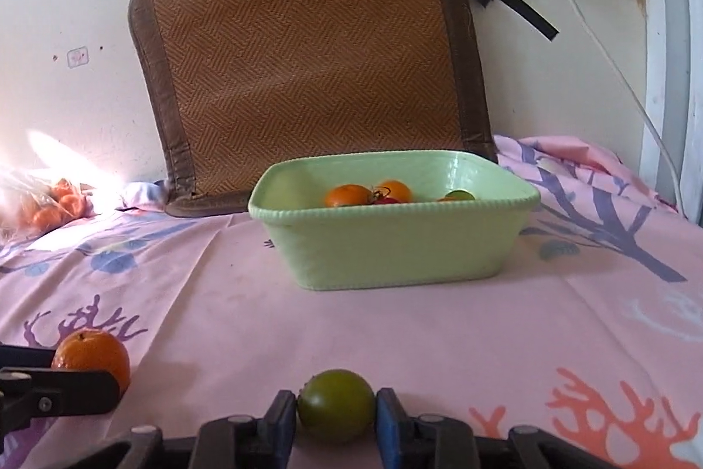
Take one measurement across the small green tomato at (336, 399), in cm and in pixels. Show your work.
Physical size ~ 2.5 cm
Endpoints: (336, 369), (336, 444)
Apparent size = 444 - 369 = 75 px
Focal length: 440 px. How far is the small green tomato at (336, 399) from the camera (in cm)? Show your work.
Depth = focal length * physical size / apparent size = 440 * 2.5 / 75 = 14.7 cm
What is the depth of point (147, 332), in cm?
23.4
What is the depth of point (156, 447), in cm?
8.1
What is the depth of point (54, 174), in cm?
51.1
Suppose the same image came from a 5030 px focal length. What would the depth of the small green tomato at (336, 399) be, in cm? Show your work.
Depth = focal length * physical size / apparent size = 5030 * 2.5 / 75 = 167.7 cm
